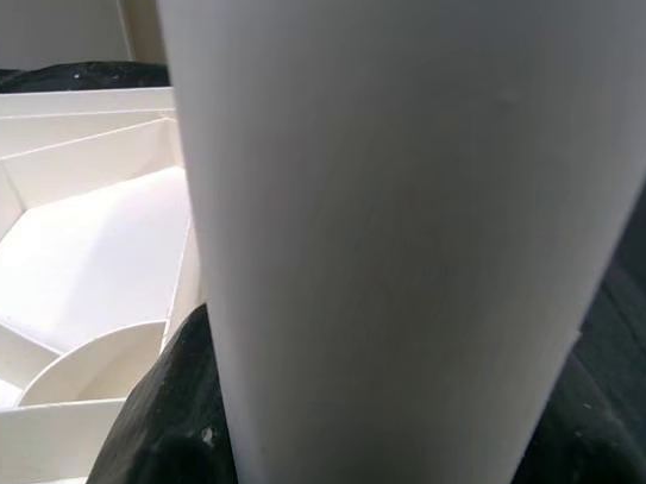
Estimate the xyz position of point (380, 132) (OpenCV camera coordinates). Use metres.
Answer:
(0.006, -0.011, 0.047)

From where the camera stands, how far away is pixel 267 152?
0.167ft

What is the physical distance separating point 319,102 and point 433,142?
1.2 cm

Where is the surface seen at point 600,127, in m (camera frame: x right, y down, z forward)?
(0.027, -0.011, 0.048)

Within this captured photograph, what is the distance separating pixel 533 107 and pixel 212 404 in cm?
4.9

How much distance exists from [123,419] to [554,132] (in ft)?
0.199

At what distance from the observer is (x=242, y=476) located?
0.061 metres

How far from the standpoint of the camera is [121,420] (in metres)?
0.061

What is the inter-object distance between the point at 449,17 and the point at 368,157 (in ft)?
0.047

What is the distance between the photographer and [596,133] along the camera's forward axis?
49mm

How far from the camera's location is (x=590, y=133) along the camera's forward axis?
0.048 m

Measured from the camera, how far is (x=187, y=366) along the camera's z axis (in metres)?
0.063

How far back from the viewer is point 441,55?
4.4 centimetres

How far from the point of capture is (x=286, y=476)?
59 mm

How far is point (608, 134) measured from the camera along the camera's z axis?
4.9 cm

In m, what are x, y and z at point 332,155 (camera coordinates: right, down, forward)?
(0.001, -0.009, 0.049)
